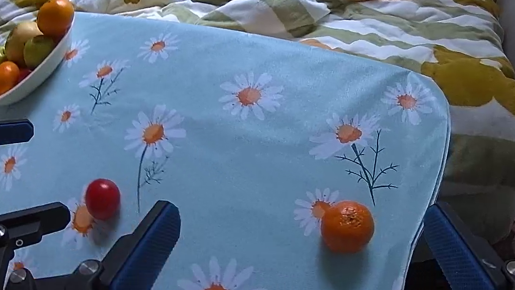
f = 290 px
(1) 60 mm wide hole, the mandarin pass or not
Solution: yes
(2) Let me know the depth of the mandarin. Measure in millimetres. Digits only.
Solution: 173
